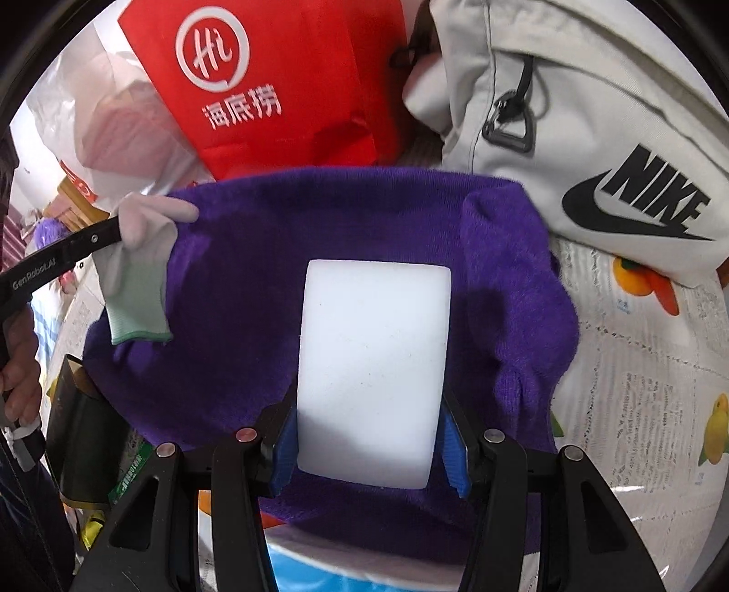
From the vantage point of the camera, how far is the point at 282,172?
196 millimetres

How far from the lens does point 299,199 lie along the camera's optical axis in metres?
0.20

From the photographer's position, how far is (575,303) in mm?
151

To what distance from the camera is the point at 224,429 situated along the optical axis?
0.477ft

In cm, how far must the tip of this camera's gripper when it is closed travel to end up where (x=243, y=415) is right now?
8.4

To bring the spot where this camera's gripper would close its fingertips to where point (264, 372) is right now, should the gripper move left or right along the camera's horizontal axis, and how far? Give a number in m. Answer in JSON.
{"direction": "left", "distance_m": 0.065}

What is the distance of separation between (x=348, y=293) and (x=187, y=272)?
0.20 meters

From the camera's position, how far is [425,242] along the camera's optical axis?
178 millimetres

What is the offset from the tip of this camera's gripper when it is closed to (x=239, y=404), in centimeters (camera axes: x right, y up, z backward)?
(-8.1, -2.1, -2.2)

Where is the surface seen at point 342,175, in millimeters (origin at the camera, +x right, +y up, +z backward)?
(-20, 96, -184)

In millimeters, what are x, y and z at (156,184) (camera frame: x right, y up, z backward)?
(-265, 156, -246)

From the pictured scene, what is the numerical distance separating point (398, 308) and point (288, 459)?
6.1 cm

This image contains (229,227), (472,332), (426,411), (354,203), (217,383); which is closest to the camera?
(426,411)

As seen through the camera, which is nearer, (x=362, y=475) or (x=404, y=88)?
(x=362, y=475)

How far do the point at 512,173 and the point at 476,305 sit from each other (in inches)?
3.76

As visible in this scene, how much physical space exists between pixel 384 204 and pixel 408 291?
11.8 cm

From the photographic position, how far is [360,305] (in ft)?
0.31

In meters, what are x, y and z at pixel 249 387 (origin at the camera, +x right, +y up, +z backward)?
(-0.074, -0.047, -0.155)

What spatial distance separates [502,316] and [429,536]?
0.10 meters

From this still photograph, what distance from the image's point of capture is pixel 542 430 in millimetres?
110

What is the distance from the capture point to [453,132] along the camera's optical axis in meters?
0.17

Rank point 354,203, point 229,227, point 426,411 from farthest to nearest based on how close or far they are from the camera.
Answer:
point 229,227 → point 354,203 → point 426,411

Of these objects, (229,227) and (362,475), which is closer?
(362,475)

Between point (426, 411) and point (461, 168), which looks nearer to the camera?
point (426, 411)

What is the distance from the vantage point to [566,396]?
0.418ft

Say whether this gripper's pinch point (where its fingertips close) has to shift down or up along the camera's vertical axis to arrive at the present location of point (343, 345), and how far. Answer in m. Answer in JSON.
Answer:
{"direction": "up", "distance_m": 0.025}

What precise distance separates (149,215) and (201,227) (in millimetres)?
85
